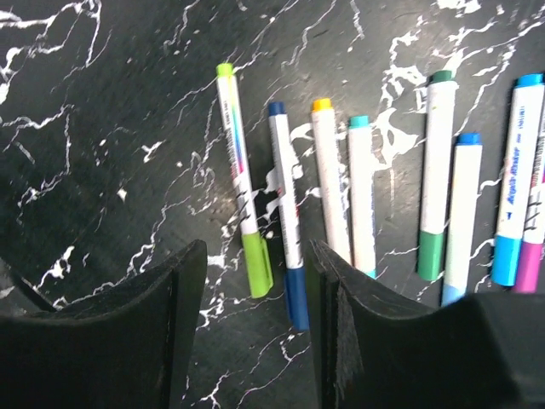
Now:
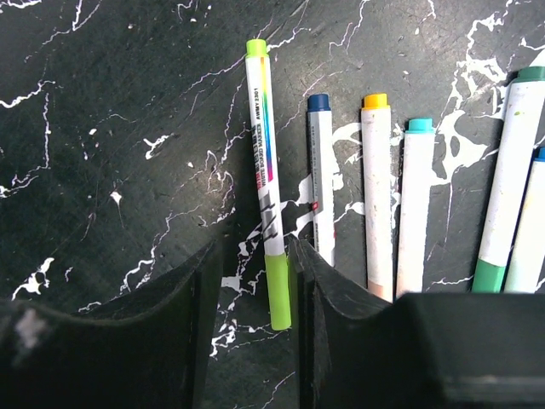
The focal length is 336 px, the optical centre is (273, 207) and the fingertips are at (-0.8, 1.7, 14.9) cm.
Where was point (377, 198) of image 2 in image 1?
[328, 182]
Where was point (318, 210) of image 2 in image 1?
[282, 195]
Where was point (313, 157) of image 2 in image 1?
[274, 152]
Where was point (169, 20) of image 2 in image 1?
[158, 54]
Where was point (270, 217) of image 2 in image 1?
[243, 202]
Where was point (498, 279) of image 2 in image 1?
[436, 246]
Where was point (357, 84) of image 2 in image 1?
[306, 93]
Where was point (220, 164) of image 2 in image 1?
[202, 162]
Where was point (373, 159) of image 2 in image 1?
[321, 151]
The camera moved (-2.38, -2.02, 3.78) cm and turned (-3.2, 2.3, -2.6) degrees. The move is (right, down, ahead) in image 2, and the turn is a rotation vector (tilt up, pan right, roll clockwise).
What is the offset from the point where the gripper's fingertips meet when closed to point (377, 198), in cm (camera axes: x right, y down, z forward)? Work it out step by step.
Same point in image 1: (328, 182)
Lens distortion: small
Corrected for the turn = (328, 182) rotated by (3.2, -2.3, 2.6) degrees = (316, 165)
Parallax in x = 316 - 377 = -61 px
Pixels from centre = 316 - 273 = 43 px
Depth = (focal length * move right - pixels from centre * move ahead) / parallax = (336 * (-2.38) - 43 * 3.78) / (-61) = (-799.68 - 162.54) / (-61) = -962.22 / (-61) = 15.8 cm
Right of the camera = (x - centre x) * depth / focal length = (377 - 273) * 15.8 / 336 = 4.9 cm
Down from the camera = (y - centre y) * depth / focal length = (198 - 207) * 15.8 / 336 = -0.4 cm
From the fingertips = (right, down, depth) - fingertips = (4.9, -0.4, 15.8) - (-0.8, 1.7, 14.9) = (5.7, -2.1, 0.9) cm
Is that point where the fingertips would close? no
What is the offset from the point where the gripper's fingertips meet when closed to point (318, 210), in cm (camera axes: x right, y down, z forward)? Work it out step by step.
Same point in image 1: (282, 195)
Lens distortion: small
Corrected for the turn = (282, 195) rotated by (3.2, -2.3, 2.6) degrees = (269, 176)
Parallax in x = 269 - 318 = -49 px
Pixels from centre = 269 - 273 = -4 px
Depth = (focal length * move right - pixels from centre * move ahead) / parallax = (336 * (-2.38) - (-4) * 3.78) / (-49) = (-799.68 - (-15.12)) / (-49) = -784.56 / (-49) = 16.0 cm
Right of the camera = (x - centre x) * depth / focal length = (318 - 273) * 16.0 / 336 = 2.1 cm
Down from the camera = (y - centre y) * depth / focal length = (210 - 207) * 16.0 / 336 = 0.1 cm
From the fingertips = (right, down, depth) - fingertips = (2.1, 0.1, 16.0) - (-0.8, 1.7, 14.9) = (2.9, -1.6, 1.1) cm
Is that point where the fingertips would close? no
